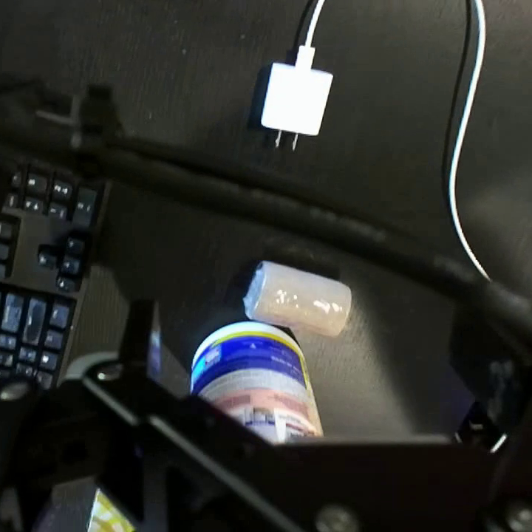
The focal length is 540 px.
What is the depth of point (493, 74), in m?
0.397
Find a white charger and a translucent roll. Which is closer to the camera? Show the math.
White charger: pixel (296, 97), depth ≈ 39.2 cm
Translucent roll: pixel (299, 298), depth ≈ 43.6 cm
Comparison: 39.2 < 43.6
Closer: white charger
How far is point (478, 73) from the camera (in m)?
0.397
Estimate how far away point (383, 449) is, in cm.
9.5
